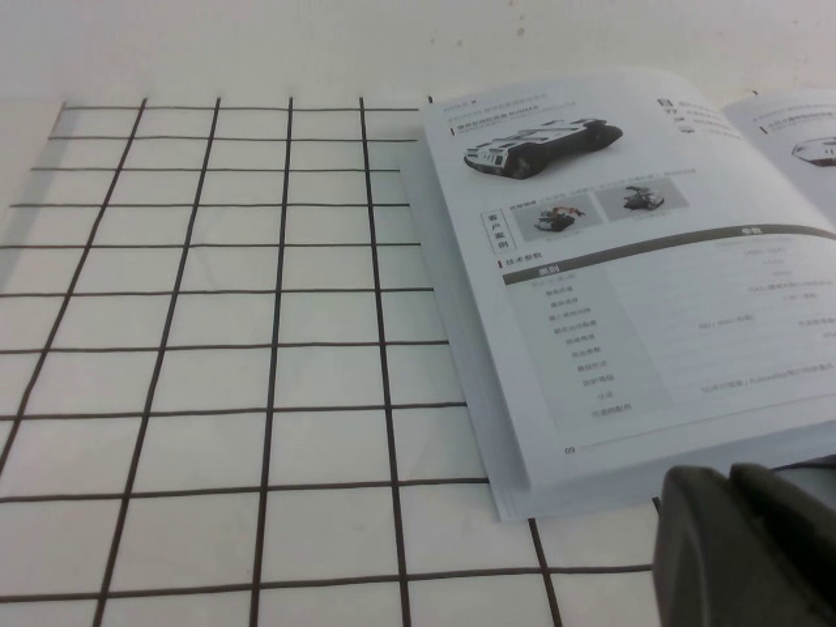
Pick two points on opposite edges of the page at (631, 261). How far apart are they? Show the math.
Real size ~ 17.5 cm
Endpoints: (476, 298), (822, 217)
Apparent size = sqrt((822 - 476)**2 + (298 - 217)**2) = 355 px
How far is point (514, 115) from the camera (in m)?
0.478
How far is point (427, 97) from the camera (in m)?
0.574
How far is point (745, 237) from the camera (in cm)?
36.4
